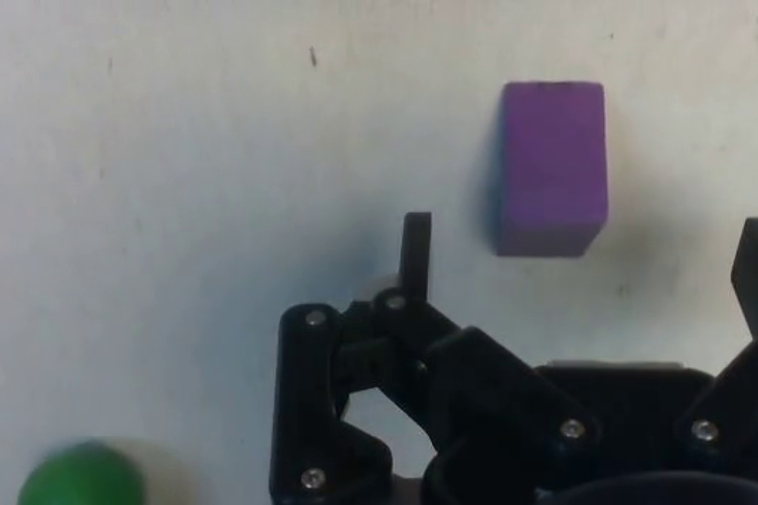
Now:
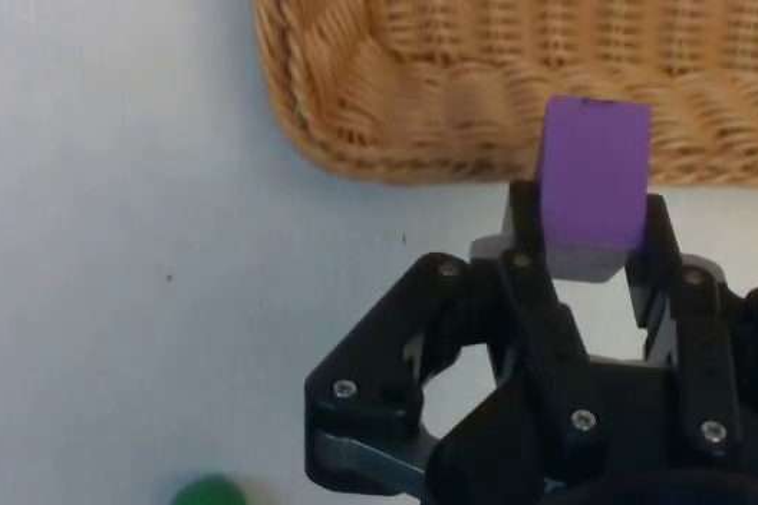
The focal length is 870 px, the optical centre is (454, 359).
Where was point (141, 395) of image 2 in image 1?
out of view
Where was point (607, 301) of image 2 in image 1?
[646, 148]
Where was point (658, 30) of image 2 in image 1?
out of view
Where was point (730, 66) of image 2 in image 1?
out of view
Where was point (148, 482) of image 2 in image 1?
out of view
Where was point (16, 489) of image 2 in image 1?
out of view
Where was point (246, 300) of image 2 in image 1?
[77, 177]
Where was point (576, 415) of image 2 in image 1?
moved
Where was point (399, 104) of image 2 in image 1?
out of view
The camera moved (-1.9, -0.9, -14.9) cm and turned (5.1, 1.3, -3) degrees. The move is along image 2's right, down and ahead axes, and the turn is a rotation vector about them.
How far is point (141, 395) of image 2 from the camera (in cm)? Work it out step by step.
In image 1: out of view, so can't triangulate
Estimated depth ≈ 44.9 cm
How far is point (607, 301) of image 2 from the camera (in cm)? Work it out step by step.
In image 1: (646, 148)
Lens distortion: small
Corrected for the turn = (646, 148) rotated by (-5.1, -1.3, 3) degrees = (631, 239)
Disparity in y = 239 - 301 = -62 px
Pixels from centre = 239 - 359 = -120 px
Depth = (focal length · move down - pixels from centre · move ahead) / disparity = (870 · (-0.9) - (-120) · (-14.9)) / (-62) = (-783 - 1788) / (-62) = -2571 / (-62) = 41.5 cm
